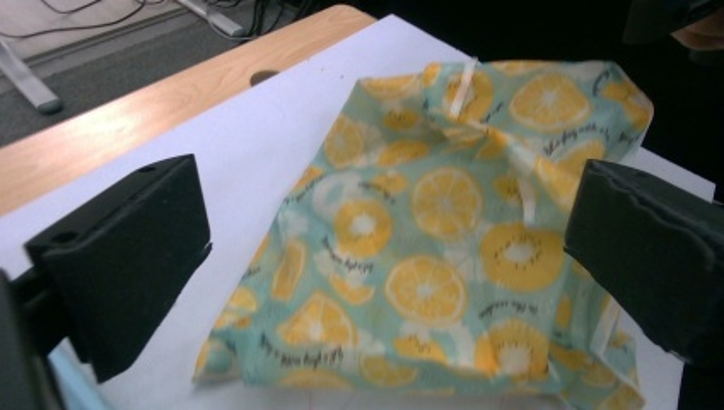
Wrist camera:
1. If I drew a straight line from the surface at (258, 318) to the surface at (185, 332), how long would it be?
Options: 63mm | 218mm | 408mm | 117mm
63mm
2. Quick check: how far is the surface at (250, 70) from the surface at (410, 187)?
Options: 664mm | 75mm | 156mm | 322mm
322mm
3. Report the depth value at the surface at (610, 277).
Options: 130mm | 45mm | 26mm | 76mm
76mm
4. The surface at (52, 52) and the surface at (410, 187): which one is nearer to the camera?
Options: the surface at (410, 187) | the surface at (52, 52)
the surface at (410, 187)
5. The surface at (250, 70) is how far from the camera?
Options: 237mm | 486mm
486mm
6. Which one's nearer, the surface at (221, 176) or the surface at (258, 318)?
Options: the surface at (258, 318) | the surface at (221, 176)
the surface at (258, 318)
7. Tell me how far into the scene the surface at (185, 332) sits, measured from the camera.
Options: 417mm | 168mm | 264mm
264mm
